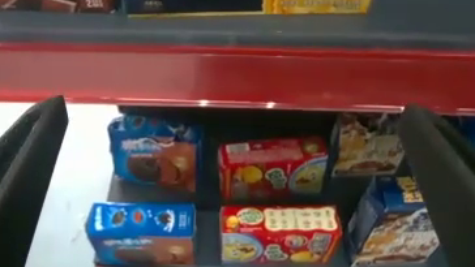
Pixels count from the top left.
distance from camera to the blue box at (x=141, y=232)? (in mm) The estimated depth of the blue box at (x=141, y=232) from the camera is 484 mm.
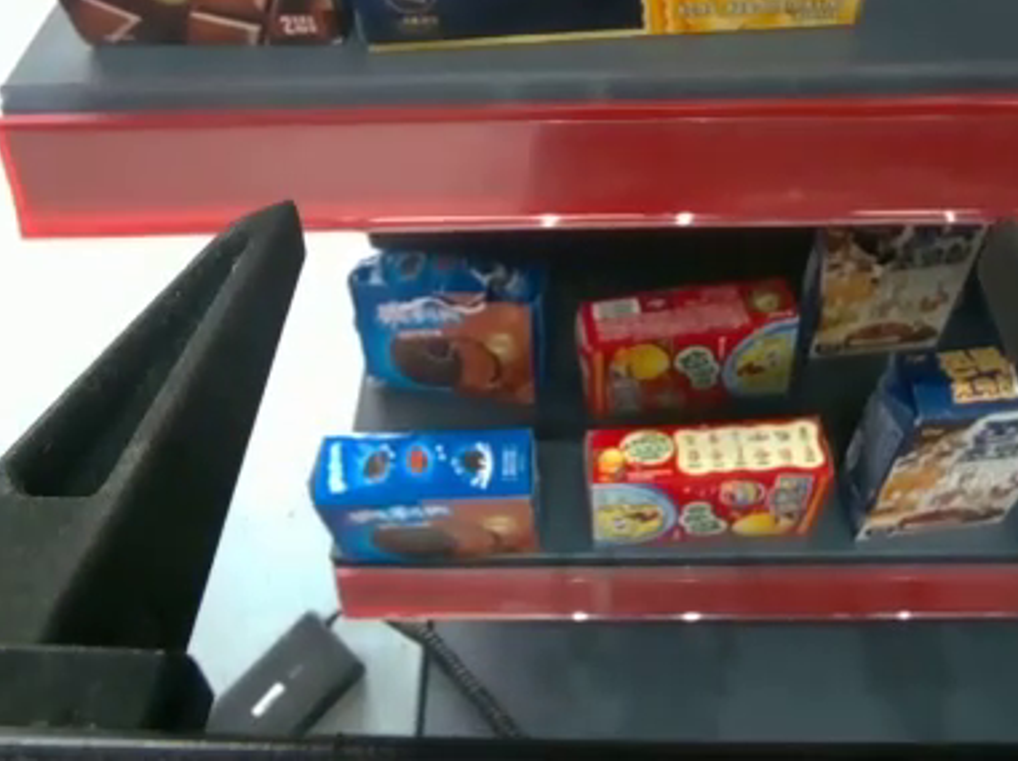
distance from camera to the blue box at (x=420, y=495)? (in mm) The estimated depth of the blue box at (x=420, y=495) from the camera is 481 mm.
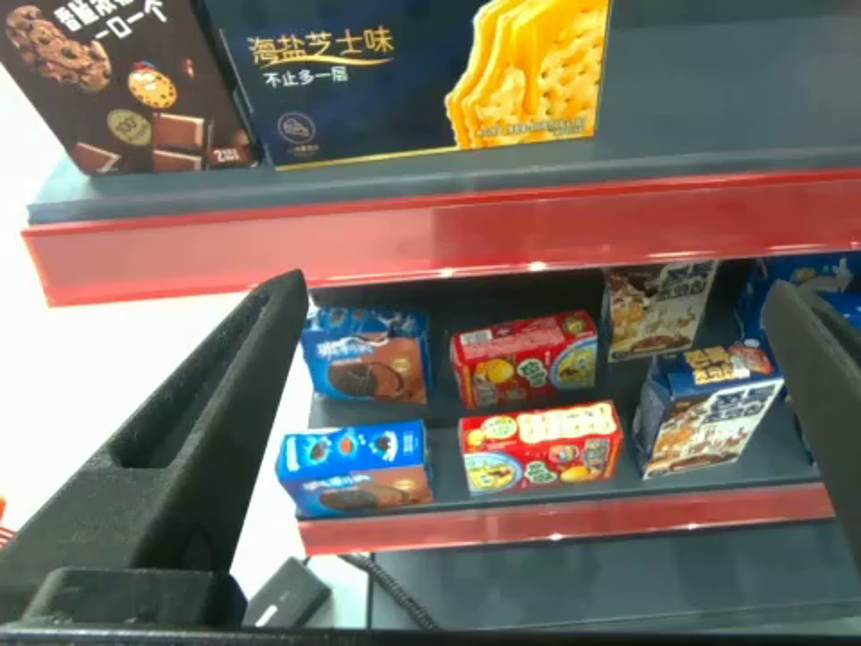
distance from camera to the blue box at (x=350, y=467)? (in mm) The estimated depth of the blue box at (x=350, y=467) from the camera is 480 mm.
